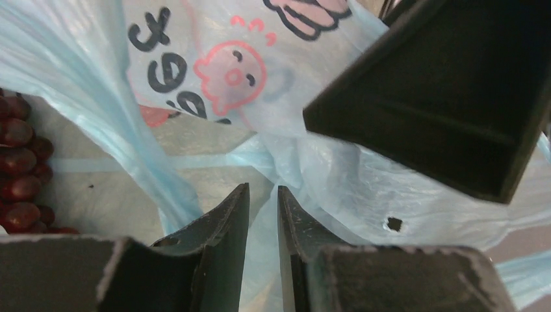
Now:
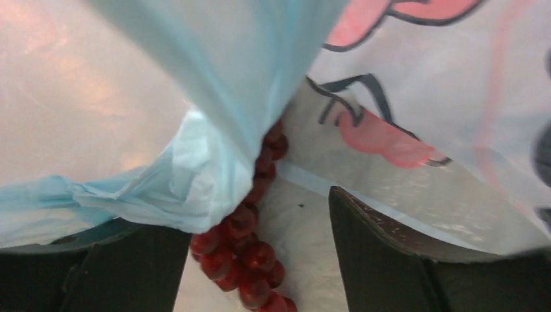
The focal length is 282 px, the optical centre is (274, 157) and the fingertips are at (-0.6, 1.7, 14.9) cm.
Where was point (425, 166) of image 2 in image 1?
[168, 120]
